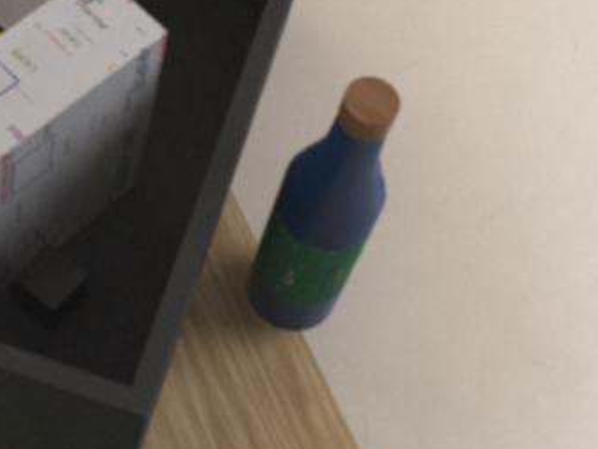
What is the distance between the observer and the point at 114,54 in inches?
32.45

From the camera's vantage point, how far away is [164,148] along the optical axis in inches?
39.67

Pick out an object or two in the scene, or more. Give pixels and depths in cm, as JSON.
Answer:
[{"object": "bottle", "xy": [324, 212], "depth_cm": 83.8}]

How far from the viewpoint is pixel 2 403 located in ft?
2.554

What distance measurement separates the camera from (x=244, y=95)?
0.840m
